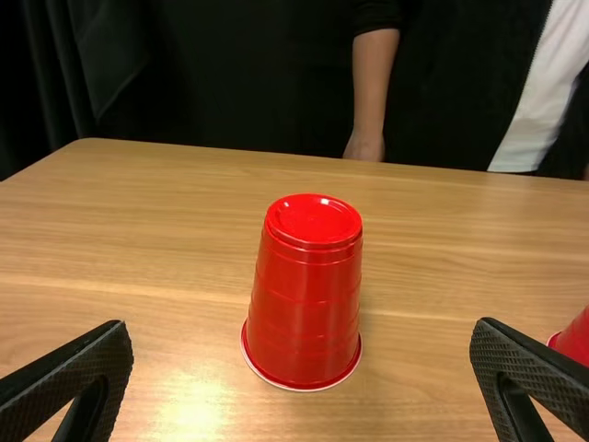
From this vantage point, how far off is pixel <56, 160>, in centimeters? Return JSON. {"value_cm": 53.6}
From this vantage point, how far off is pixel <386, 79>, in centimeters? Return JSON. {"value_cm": 63.9}
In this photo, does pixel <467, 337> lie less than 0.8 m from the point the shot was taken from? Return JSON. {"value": true}
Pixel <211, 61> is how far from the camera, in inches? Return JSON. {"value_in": 26.4}
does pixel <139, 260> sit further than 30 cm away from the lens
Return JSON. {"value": true}
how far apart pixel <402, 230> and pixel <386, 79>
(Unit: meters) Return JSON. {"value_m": 0.331}
